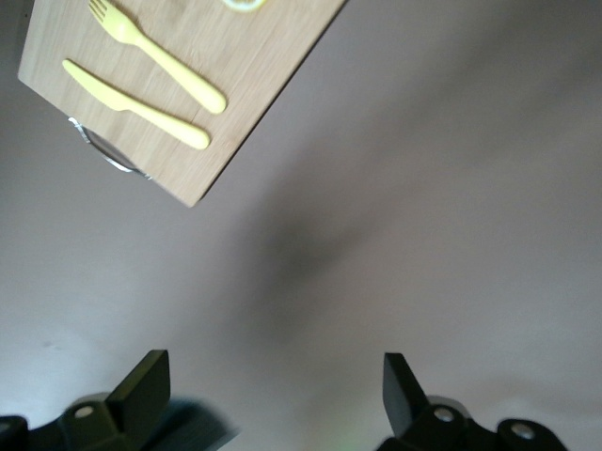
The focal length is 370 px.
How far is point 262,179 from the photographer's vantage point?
0.425 metres

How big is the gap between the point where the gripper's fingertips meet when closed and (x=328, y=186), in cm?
27.4

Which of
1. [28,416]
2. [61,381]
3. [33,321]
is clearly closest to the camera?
[33,321]

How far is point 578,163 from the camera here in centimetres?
35.2

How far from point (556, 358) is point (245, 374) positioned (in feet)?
1.535

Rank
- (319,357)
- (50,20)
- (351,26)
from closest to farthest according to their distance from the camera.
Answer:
1. (351,26)
2. (50,20)
3. (319,357)

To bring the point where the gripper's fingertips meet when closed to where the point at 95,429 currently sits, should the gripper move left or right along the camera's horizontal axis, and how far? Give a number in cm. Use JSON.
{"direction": "left", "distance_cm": 4.7}

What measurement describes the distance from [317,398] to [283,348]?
131 mm

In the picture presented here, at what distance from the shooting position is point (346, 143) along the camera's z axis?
0.385m

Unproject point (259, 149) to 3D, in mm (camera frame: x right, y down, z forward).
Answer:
(-49, -86, 408)

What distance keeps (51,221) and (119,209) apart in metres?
0.125

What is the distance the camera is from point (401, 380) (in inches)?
4.85

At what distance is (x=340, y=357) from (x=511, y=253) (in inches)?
11.30

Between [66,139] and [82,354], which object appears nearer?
[66,139]

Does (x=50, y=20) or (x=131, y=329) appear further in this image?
(x=131, y=329)

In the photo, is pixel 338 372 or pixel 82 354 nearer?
pixel 338 372

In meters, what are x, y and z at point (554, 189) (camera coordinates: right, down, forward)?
(0.257, -0.039, 0.369)

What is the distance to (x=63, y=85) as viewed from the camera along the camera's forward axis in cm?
39.6

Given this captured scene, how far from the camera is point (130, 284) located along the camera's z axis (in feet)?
1.845

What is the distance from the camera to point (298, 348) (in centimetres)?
56.6

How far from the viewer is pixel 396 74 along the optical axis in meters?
0.341

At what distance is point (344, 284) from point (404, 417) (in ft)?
1.201

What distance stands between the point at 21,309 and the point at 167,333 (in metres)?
0.290

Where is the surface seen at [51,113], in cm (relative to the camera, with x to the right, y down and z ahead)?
(-30.1, -13.6, 43.1)

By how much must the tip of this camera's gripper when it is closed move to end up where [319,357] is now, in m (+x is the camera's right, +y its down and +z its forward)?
(0.036, 0.144, 0.404)

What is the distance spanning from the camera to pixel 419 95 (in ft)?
1.139

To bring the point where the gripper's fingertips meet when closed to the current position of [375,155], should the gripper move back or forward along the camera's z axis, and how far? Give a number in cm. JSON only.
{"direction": "forward", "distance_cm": 22.2}
